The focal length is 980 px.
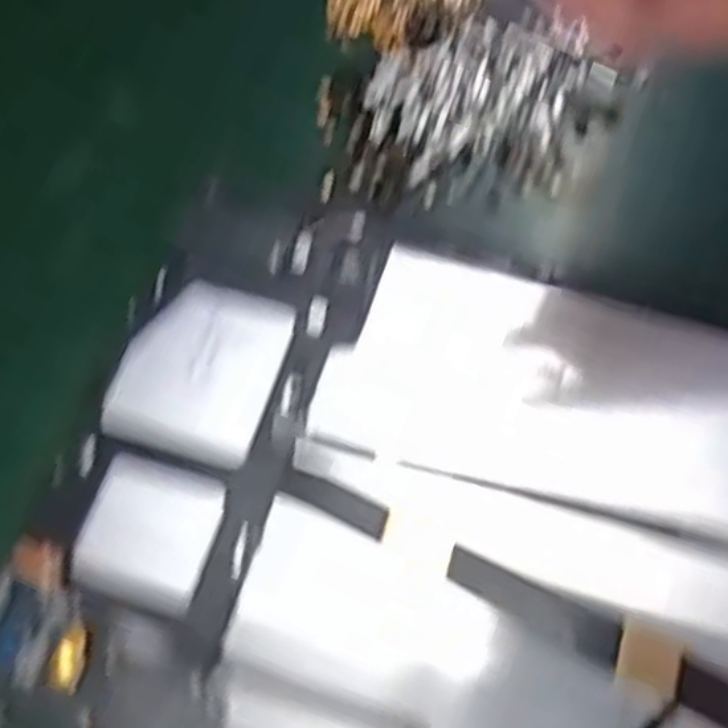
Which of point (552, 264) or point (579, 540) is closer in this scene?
point (579, 540)

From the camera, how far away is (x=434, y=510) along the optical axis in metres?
0.262

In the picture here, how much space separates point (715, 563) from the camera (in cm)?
25.3

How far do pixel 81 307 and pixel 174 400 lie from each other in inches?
3.29

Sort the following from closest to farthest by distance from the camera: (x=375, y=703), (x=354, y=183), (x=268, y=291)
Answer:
1. (x=375, y=703)
2. (x=268, y=291)
3. (x=354, y=183)

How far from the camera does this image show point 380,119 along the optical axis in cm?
33.5

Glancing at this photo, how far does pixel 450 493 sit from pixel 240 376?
0.067 meters

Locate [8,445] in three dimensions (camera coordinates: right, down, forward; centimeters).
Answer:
(-11.3, 2.4, 34.0)

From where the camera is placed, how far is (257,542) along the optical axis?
260 mm

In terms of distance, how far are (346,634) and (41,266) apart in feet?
0.558

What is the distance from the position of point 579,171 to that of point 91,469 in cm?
17.2

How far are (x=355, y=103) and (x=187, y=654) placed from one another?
185 mm

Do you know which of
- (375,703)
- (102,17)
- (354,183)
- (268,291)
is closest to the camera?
(375,703)

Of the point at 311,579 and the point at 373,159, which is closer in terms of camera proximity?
the point at 311,579

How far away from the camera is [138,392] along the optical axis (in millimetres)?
279

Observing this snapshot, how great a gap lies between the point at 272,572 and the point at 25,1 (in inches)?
9.28

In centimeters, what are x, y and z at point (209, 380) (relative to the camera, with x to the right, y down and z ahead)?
(-4.1, 0.3, 28.0)

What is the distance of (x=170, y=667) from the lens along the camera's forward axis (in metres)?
0.251

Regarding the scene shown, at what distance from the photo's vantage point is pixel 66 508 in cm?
26.9

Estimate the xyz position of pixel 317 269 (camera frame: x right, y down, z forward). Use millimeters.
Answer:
(-13, -28, 287)

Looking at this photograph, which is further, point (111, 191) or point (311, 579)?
point (111, 191)

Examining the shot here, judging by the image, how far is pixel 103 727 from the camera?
0.820 feet

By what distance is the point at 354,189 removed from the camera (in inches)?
12.70
